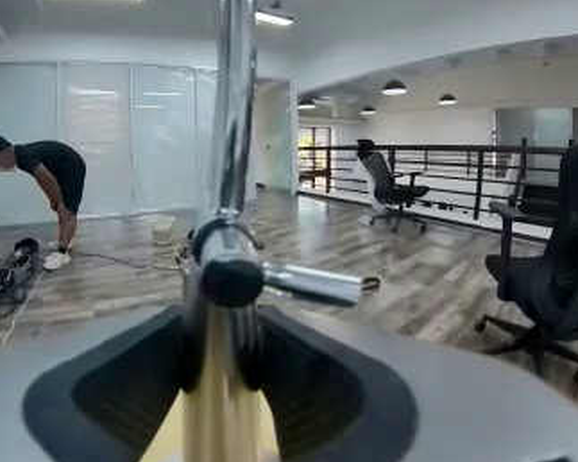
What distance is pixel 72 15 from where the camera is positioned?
225.7 cm

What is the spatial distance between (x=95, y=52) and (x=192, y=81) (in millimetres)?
1620

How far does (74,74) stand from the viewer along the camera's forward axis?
2596mm

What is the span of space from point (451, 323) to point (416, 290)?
399 millimetres

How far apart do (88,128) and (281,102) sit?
3.645 m

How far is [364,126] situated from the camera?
6129mm

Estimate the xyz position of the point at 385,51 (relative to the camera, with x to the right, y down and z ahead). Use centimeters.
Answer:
(154.8, -251.2, 344.1)

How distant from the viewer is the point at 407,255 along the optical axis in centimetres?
257.8

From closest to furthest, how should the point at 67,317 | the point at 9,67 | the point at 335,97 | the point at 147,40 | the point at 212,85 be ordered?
the point at 67,317
the point at 9,67
the point at 147,40
the point at 212,85
the point at 335,97

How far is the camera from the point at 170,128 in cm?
372.7

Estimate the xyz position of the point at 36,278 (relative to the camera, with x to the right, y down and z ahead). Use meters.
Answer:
(-1.942, 0.487, 1.575)

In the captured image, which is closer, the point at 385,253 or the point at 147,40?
the point at 385,253

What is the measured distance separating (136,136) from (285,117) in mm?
2925

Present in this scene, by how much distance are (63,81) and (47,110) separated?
1.617ft

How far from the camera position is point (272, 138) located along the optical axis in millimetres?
5419

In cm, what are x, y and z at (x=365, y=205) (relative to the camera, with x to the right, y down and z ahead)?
(129.0, -40.8, 459.9)

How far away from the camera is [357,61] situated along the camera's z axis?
12.661ft

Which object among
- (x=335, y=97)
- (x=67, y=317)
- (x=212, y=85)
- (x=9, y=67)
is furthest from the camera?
(x=335, y=97)

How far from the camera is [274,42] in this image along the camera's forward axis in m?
4.430

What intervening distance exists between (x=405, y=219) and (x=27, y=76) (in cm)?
569.9

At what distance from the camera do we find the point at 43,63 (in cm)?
226.5

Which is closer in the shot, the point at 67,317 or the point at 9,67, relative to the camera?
the point at 67,317
